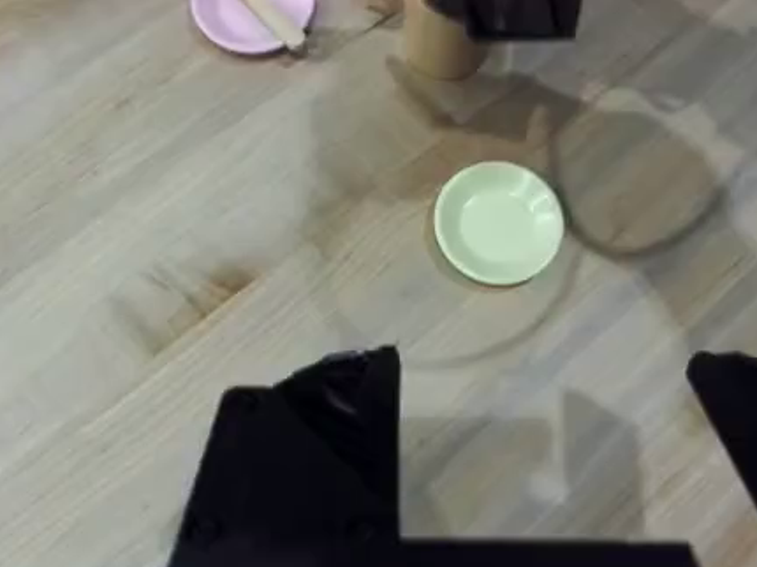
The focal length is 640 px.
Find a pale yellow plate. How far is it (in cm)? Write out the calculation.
Pixel: (499, 212)
Endpoints: (435, 223), (562, 223)
Span in pixels = 562 - 435 = 127 px
Actual span ~ 7.8 cm
Depth = focal length * actual span / span in pixels = 640 * 7.8 / 127 = 39.3 cm
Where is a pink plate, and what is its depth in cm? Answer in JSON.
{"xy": [233, 27], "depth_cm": 42.0}
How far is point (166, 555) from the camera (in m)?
0.35
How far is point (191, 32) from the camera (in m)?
0.42
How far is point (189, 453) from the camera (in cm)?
36.3
